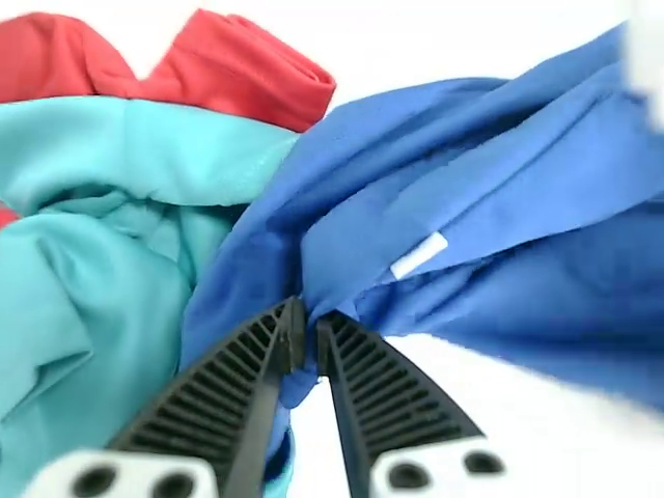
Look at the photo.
**Question:** In terms of distance from the camera, does the teal shirt at pixel (94, 260) exceed pixel (19, 311)? (yes/no)
**Answer:** Yes

**Question:** In terms of distance from the camera, does pixel (356, 180) exceed pixel (474, 333)? (yes/no)
**Answer:** No

**Question:** how far away is pixel (372, 26) from the camera in this shot
Give it in centimeters.
**Answer:** Roughly 18 cm from the viewpoint.

**Question:** Tell me how far into the scene pixel (53, 135) sits, measured from the camera. Give it in centimeters.
**Answer:** Estimated at 17 cm.

